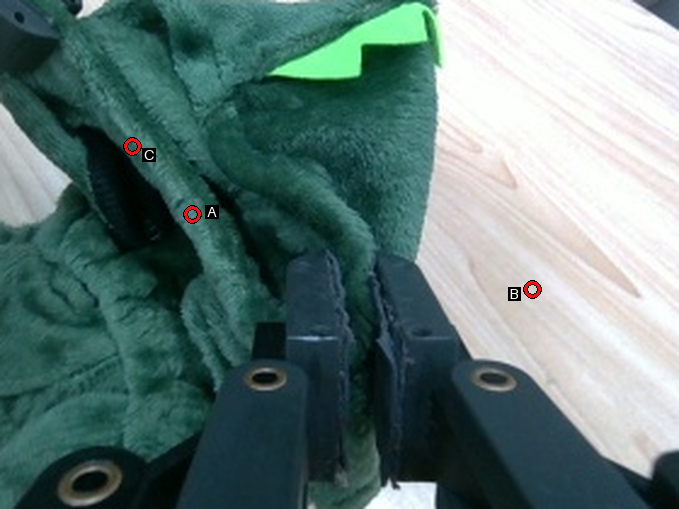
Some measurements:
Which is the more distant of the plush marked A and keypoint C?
Keypoint C
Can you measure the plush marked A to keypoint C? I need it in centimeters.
3.8 centimetres
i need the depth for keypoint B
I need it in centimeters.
23.2 centimetres
